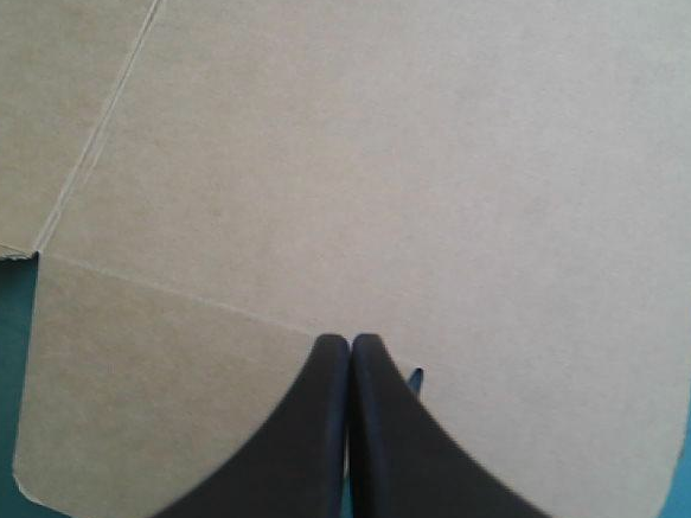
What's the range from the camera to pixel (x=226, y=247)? 25.9 centimetres
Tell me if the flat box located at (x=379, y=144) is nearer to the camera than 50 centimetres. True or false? True
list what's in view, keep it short Brown cardboard, a blue-green surface and dark gripper fingers.
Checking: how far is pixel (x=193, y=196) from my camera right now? 26.6 centimetres
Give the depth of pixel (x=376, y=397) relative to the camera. 9.3 centimetres
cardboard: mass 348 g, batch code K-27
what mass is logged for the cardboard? The cardboard's logged mass is 348 g.
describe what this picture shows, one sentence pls A close-up from above of a large piece of brown, creased cardboard with flaps lying on a blue-green surface, with dark gripper fingers at the bottom of the frame.
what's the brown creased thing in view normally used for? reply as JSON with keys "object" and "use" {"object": "cardboard", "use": "packing, shipping or storing things"}
